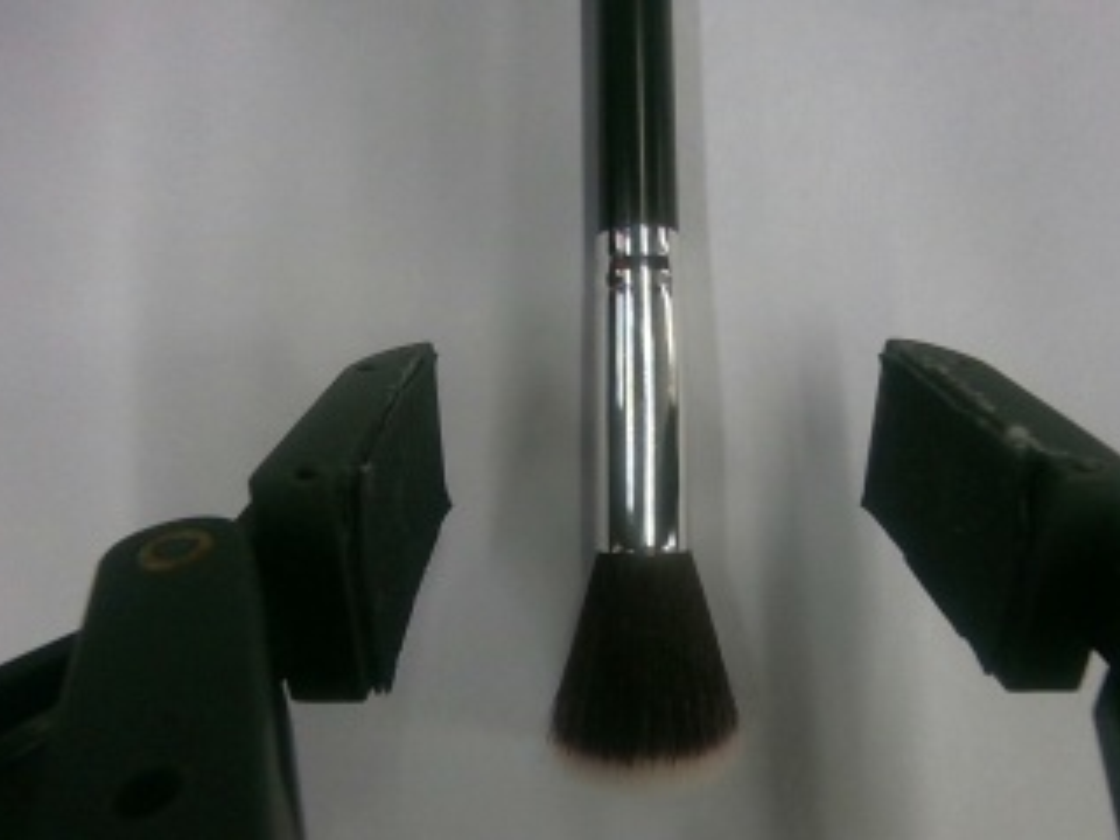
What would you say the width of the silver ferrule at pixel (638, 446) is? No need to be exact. roughly 10 mm
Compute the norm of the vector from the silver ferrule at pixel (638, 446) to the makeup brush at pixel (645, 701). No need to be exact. roughly 34 mm
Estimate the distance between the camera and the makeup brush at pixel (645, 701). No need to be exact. roughly 98 mm
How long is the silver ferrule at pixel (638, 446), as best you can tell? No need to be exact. roughly 47 mm
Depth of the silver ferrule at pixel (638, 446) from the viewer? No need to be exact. roughly 107 mm
